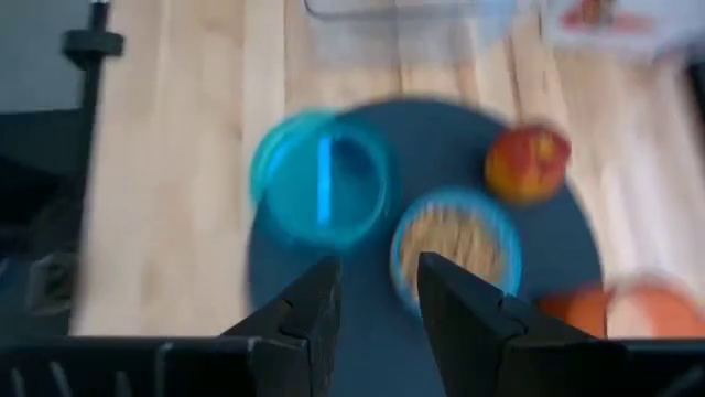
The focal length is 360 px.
Of the surface at 46,169 and the surface at 256,30, the one farther from the camera is the surface at 256,30.
Of the surface at 30,277 and the surface at 545,205, the one farther from the camera is the surface at 545,205.
The surface at 110,67 lies at roughly 38 cm from the camera.
